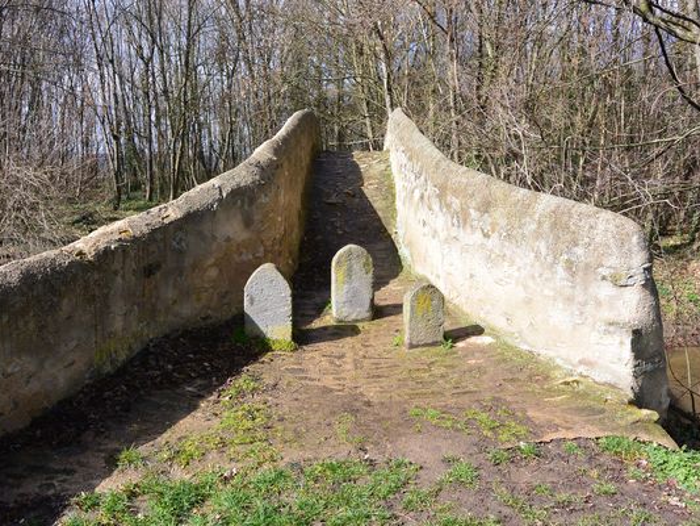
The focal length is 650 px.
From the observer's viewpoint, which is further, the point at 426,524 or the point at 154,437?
the point at 154,437

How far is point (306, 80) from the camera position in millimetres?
23309

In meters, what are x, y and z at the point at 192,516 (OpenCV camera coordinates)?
(-0.96, 1.53, 3.90)

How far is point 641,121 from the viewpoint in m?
12.4

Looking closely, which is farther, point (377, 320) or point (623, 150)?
point (623, 150)

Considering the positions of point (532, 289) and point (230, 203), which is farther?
point (230, 203)

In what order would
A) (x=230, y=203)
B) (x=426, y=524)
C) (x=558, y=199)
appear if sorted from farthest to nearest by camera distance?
(x=230, y=203) → (x=558, y=199) → (x=426, y=524)

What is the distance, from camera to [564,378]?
5552 millimetres

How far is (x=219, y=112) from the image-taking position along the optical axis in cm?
2478

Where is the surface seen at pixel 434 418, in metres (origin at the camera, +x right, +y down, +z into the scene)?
(0.65, 1.20, 4.98)

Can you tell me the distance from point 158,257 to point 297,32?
59.6 ft

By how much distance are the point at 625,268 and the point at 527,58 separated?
7.77 meters

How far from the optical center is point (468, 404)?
5271mm

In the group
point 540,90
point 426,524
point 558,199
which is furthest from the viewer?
point 540,90

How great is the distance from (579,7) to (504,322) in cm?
719

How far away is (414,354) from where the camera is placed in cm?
644

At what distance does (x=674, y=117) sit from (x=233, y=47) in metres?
16.2

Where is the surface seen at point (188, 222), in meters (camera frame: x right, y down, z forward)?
(-1.66, -0.41, 6.61)

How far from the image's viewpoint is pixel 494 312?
659cm

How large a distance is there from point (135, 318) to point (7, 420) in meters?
1.60

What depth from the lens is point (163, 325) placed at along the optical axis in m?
6.37

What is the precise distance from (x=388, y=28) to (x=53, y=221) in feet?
33.6

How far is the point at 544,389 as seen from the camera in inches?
215
